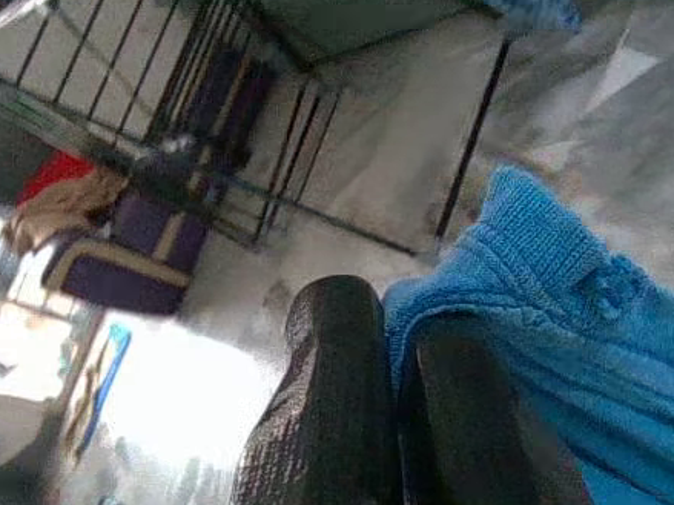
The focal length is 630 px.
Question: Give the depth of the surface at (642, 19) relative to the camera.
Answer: Around 1058 mm

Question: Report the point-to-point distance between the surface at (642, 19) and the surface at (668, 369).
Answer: Around 1147 mm

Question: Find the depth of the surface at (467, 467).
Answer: Around 60 mm

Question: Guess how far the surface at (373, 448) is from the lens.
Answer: Around 61 mm

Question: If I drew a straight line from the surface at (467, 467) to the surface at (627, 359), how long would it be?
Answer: Around 46 mm

